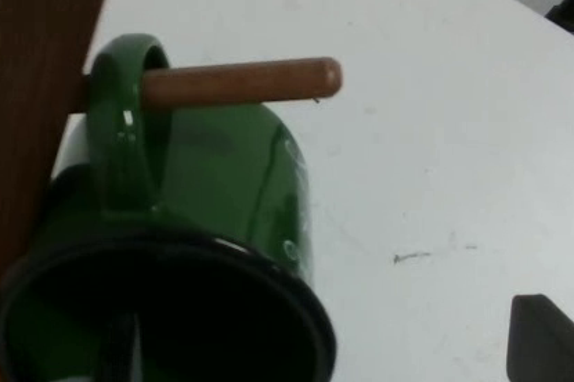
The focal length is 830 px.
How far does the peg lie from the point of view of this shot, in cm? A rough figure will do. Digits only. Answer: 19
Actual length of the peg, please. Report lengths in cm. A rough figure will do. Digits only. Answer: 4
